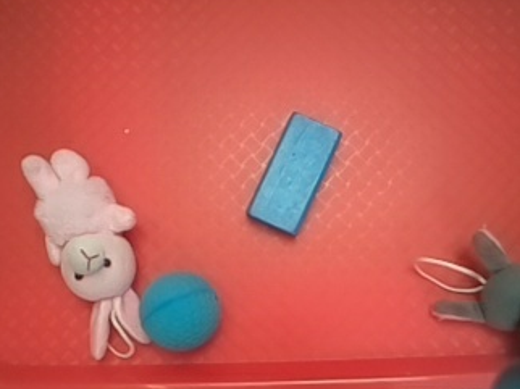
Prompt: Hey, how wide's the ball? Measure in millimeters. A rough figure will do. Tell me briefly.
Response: 37 millimeters wide.

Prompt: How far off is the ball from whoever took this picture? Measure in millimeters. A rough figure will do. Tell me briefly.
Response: The depth is 250 millimeters.

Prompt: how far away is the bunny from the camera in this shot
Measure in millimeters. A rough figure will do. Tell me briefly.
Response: 258 millimeters, roughly.

